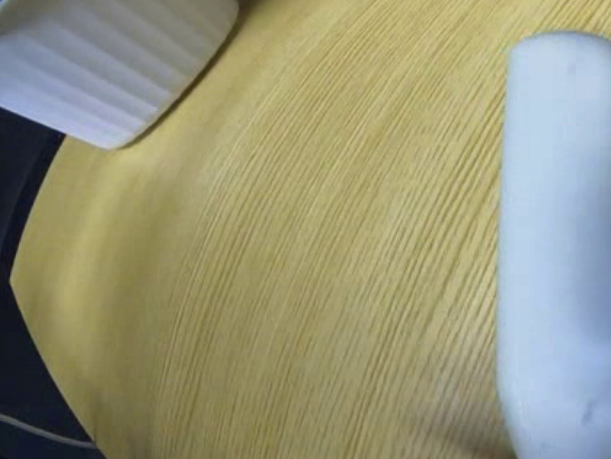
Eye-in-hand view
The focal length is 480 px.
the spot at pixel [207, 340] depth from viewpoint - 227 mm
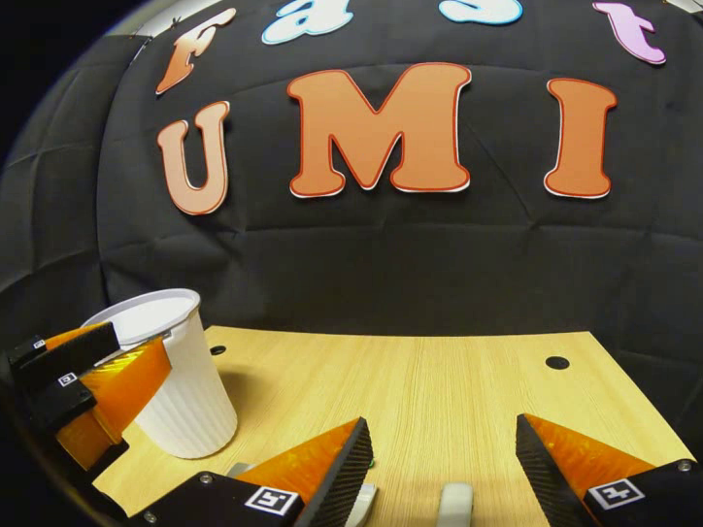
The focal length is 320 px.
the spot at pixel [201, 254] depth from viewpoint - 688 mm
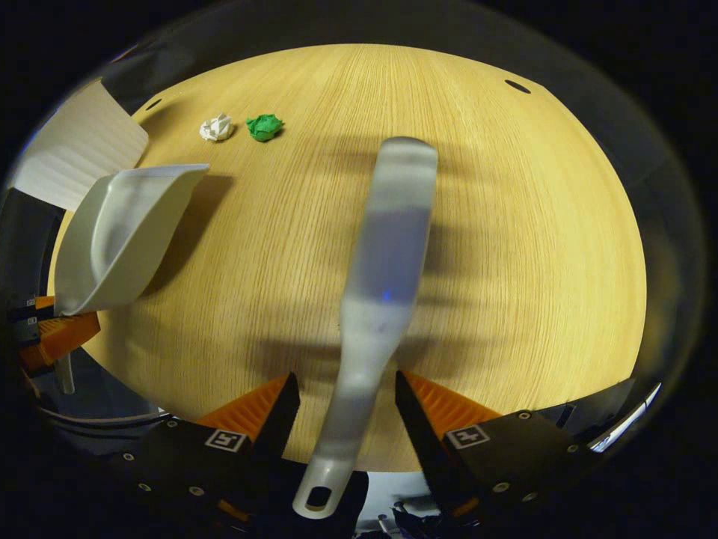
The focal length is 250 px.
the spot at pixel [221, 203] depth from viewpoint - 166 mm
